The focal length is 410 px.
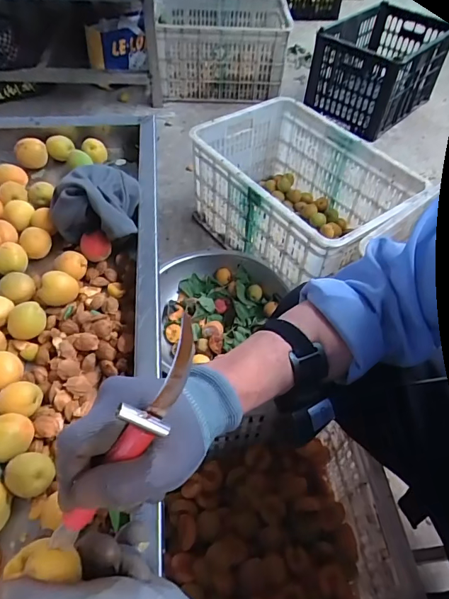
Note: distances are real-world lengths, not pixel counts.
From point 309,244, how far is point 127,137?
411 mm

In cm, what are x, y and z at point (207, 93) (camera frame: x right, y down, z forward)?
(-6.5, -80.1, 160.0)

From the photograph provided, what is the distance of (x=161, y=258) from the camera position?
110.2 cm

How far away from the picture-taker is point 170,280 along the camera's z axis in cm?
102.0

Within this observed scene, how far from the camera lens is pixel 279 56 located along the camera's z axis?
4.803 feet

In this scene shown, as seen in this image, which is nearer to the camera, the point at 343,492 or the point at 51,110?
the point at 343,492

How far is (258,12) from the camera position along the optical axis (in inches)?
61.50

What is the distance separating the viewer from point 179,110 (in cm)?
160.4

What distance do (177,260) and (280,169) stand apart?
1.684ft

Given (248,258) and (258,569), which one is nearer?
(258,569)

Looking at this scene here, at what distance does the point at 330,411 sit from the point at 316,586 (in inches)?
15.07

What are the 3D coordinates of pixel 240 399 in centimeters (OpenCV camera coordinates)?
(1.2, 7.7, 31.8)

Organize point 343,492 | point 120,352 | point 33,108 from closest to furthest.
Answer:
point 120,352, point 343,492, point 33,108

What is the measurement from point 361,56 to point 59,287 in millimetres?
1558

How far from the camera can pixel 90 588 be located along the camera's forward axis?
0.26 m

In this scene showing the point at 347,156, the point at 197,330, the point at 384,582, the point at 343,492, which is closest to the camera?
the point at 384,582

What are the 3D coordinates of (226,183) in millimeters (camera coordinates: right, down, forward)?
(6, -288, 1020)

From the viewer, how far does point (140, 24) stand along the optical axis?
63.15 inches

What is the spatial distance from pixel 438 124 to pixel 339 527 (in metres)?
1.55

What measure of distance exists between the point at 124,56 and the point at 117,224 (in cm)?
140.7

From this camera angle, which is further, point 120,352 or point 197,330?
point 197,330

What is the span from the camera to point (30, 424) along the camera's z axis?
1.374ft

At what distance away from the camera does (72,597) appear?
0.817 feet
